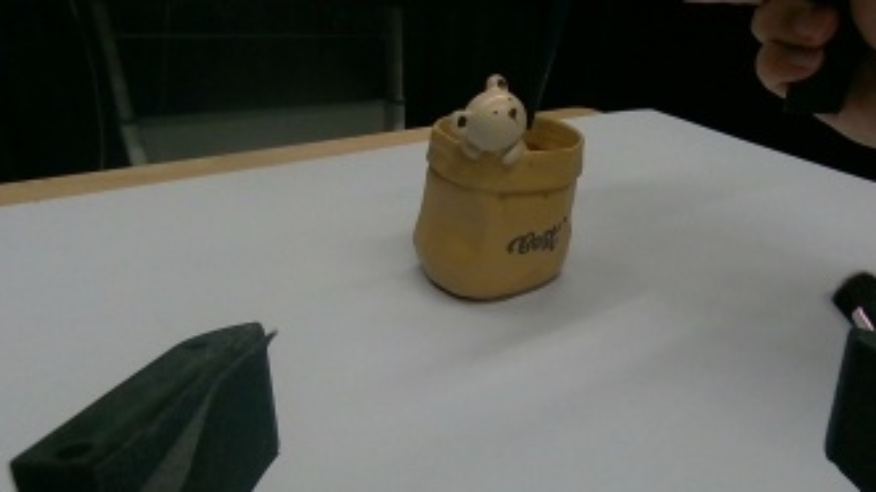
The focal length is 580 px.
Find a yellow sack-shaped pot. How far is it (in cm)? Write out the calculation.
Location: (498, 210)
Edge pixels: (481, 299), (515, 95)
Apparent size = √((515 − 481)² + (299 − 95)²) = 207 px
Real size ≈ 9.8 cm
Distance = focal length × real size / apparent size = 580 × 9.8 / 207 = 27.5 cm
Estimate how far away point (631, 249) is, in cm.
36.5
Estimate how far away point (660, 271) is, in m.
0.34
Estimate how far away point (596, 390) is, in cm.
24.9
